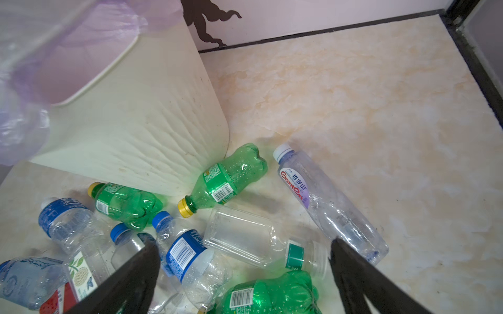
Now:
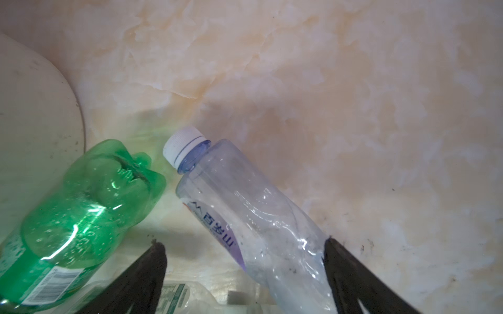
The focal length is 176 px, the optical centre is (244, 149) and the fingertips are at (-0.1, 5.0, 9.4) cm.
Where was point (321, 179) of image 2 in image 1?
[352, 186]
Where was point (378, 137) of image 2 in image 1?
[388, 170]
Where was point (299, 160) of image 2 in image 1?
[339, 174]
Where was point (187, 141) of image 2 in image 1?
[285, 149]
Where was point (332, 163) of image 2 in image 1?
[359, 178]
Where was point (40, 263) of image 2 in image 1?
[224, 179]
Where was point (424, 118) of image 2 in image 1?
[418, 165]
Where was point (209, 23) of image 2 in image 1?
[298, 104]
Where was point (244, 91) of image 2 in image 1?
[311, 136]
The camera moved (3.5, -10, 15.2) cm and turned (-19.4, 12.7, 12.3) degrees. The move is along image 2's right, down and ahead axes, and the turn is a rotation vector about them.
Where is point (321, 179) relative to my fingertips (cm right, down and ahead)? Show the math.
In image 1: (352, 186)
Lens distortion: small
Corrected for the turn = (352, 186) rotated by (19.4, -12.7, -12.3) degrees = (303, 108)
Shift in y = 108 - 179 = -71 px
Pixels from centre = 108 - 149 = -41 px
Depth = (focal length * move down - pixels from centre * move ahead) / shift = (176 * (-10) - (-41) * 15.2) / (-71) = (-1760 - (-623.2)) / (-71) = -1136.8 / (-71) = 16.0 cm
Right of the camera ~ 7.1 cm
Down from the camera ~ 2.6 cm
Offset = (right, down, depth) - fingertips = (7.1, 2.6, 16.0) - (-0.1, 5.0, 9.4) = (7.2, -2.4, 6.6) cm
Would the fingertips close on that exact spot? no
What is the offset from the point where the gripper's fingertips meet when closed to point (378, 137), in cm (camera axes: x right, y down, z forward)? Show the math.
In image 1: (388, 170)
Lens distortion: small
Corrected for the turn = (388, 170) rotated by (19.4, -12.7, -12.3) degrees = (332, 86)
Shift in y = 86 - 137 = -51 px
Pixels from centre = 86 - 149 = -63 px
Depth = (focal length * move down - pixels from centre * move ahead) / shift = (176 * (-10) - (-63) * 15.2) / (-51) = (-1760 - (-957.6)) / (-51) = -802.4 / (-51) = 15.7 cm
Right of the camera = (x - centre x) * depth / focal length = (378 - 244) * 15.7 / 176 = 12.0 cm
Down from the camera = (y - centre y) * depth / focal length = (137 - 149) * 15.7 / 176 = -1.1 cm
Offset = (right, down, depth) - fingertips = (12.0, -1.1, 15.7) - (-0.1, 5.0, 9.4) = (12.1, -6.1, 6.3) cm
Would the fingertips close on that exact spot? no
